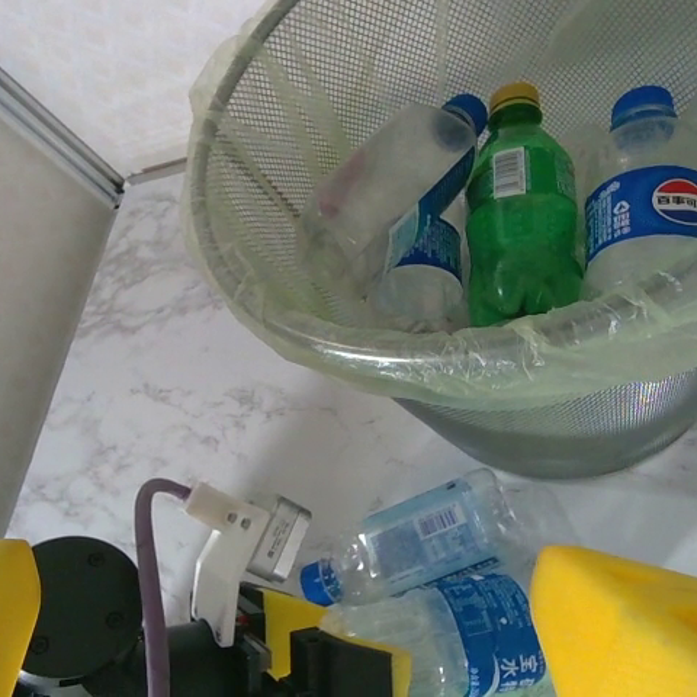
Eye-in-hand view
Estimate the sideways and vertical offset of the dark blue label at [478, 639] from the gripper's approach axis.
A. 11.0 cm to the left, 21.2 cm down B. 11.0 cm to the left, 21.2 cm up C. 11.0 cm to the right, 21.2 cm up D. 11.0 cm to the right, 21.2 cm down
D

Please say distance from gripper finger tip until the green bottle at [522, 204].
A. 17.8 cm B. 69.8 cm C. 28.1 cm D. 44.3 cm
C

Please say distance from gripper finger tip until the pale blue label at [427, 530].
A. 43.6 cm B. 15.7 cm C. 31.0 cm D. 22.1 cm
C

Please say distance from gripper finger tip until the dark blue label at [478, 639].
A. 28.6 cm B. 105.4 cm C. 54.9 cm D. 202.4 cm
A

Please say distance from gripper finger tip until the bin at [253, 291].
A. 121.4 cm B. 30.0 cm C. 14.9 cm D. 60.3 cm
C

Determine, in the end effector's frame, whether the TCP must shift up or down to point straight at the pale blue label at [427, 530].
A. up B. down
B

